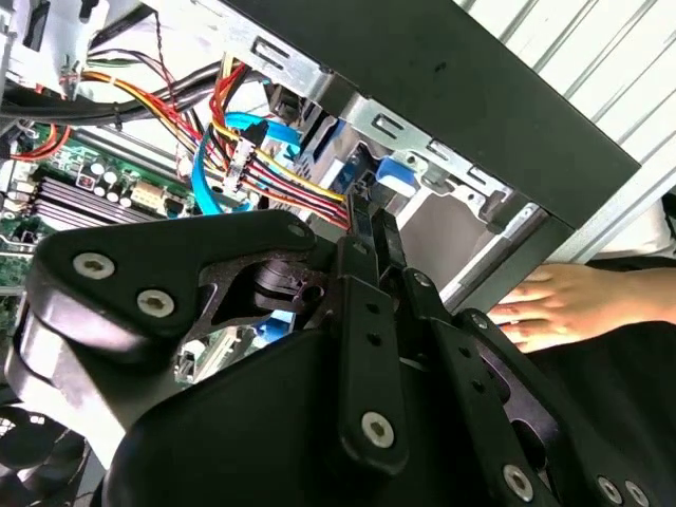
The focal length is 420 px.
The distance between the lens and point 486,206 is 19.0 cm.
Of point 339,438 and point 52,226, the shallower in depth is point 339,438.
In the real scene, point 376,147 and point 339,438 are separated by 13.4 cm, point to point.
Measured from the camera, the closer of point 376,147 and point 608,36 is point 376,147.
